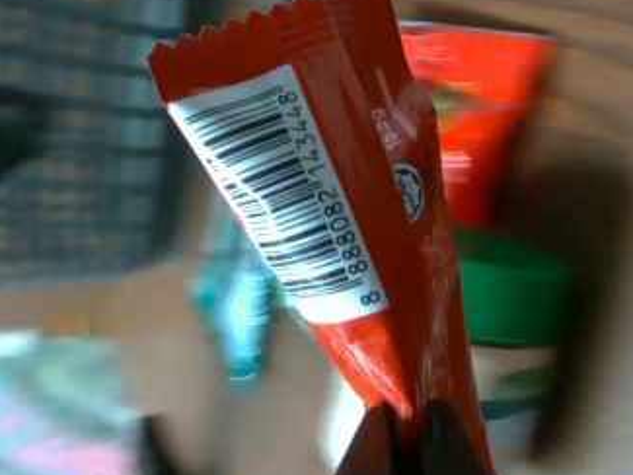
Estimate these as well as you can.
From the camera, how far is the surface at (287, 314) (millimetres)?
421
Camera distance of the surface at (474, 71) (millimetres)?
241
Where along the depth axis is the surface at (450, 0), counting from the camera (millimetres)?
281
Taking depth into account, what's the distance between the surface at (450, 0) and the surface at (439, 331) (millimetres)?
229
